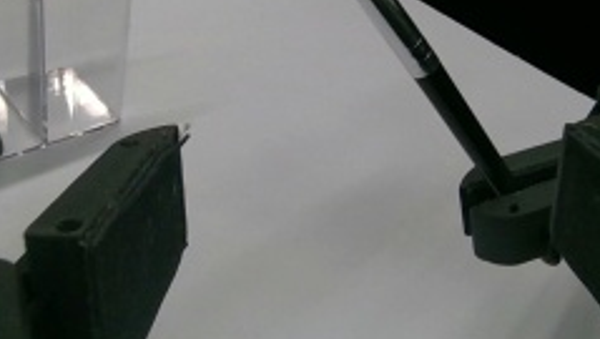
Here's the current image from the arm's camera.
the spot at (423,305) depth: 25 cm
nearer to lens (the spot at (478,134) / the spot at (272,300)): The spot at (478,134)
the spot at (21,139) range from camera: 25 cm
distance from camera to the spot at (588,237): 9 cm
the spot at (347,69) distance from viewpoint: 40 cm
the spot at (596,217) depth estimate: 8 cm
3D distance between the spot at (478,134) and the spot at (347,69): 26 cm
